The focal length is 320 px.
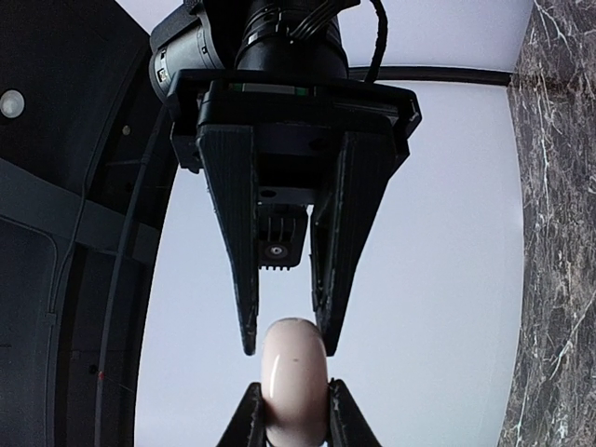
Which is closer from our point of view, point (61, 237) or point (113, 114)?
point (61, 237)

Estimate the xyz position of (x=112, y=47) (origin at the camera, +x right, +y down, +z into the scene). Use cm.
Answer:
(-159.6, -158.5, 225.8)

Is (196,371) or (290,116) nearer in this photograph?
(290,116)

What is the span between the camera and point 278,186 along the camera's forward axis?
14.6cm

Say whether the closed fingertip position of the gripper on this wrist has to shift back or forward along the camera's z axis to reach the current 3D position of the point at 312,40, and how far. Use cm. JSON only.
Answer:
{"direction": "forward", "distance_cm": 3.3}

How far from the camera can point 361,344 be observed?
64.5 cm

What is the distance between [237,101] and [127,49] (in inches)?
124.89

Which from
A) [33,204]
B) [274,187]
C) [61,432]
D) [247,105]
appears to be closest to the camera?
[247,105]

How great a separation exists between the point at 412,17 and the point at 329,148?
2.302ft

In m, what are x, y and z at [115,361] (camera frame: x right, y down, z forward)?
(-1.569, 1.233, 2.407)

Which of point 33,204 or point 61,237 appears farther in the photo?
point 61,237

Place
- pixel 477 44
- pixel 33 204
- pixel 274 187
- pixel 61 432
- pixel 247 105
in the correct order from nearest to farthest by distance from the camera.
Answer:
pixel 247 105 < pixel 274 187 < pixel 477 44 < pixel 33 204 < pixel 61 432

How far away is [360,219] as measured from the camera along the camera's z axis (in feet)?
0.335

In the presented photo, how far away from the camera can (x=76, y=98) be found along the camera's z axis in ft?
6.797

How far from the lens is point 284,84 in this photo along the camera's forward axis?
108 mm

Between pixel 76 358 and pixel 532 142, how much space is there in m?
3.115

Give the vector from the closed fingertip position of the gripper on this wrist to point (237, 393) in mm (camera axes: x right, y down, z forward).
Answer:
(-128, 351, 598)

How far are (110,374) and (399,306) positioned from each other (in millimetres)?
2784

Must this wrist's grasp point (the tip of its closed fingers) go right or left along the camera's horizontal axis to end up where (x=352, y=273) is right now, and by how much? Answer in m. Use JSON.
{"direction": "right", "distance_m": 0.018}

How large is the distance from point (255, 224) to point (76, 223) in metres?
2.452

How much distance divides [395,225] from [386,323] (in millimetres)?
216

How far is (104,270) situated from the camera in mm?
2435

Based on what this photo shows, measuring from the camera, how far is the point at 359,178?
0.101 metres

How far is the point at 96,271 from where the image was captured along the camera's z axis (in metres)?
2.361

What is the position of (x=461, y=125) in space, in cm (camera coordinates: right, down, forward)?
(42.6, -24.8, 69.2)

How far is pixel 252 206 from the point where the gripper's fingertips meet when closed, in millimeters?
62

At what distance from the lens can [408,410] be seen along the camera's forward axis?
56.8cm
